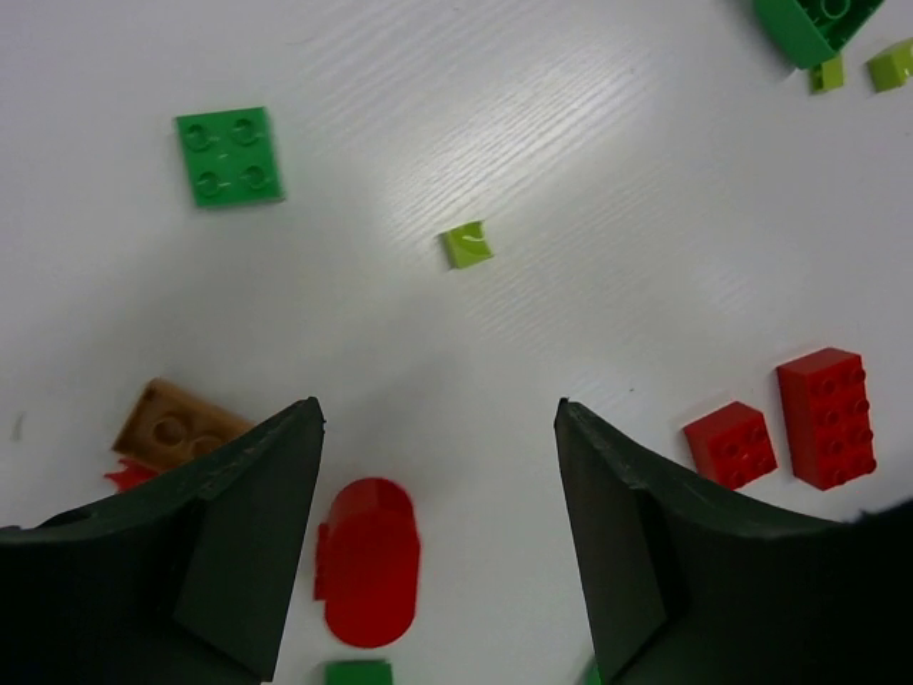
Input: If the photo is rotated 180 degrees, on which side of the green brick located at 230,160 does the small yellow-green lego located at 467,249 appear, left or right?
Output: left
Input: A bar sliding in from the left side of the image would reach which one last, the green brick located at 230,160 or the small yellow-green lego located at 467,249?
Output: the small yellow-green lego
